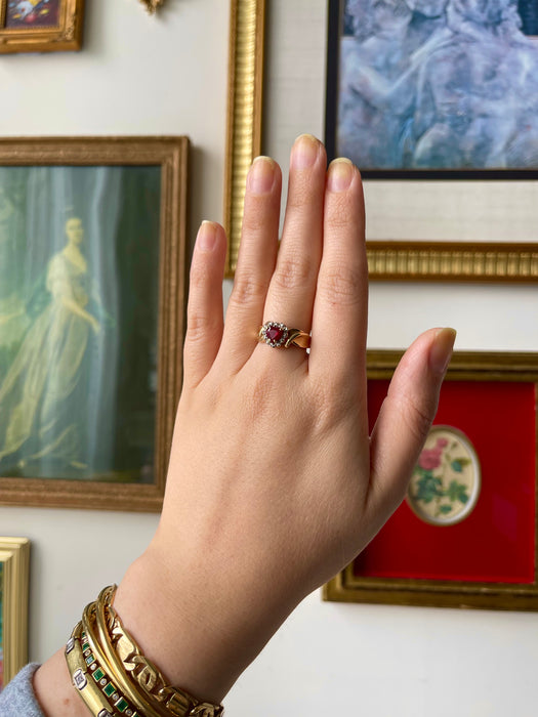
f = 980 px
Along its longest axis, the gold ring measures 0.020m.
In this image, the depth of the gold bracelet at x=150, y=670 is roughly 0.346m.
The gold bangle at x=93, y=680 lies at roughly 0.347m from the camera.
